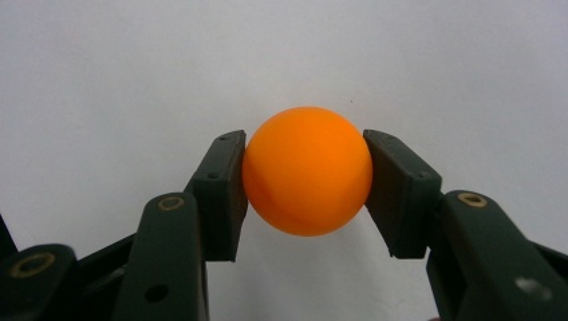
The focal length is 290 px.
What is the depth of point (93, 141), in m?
0.15
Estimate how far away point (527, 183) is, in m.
0.14
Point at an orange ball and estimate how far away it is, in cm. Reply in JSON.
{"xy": [306, 162], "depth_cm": 8.7}
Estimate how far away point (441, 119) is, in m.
0.15
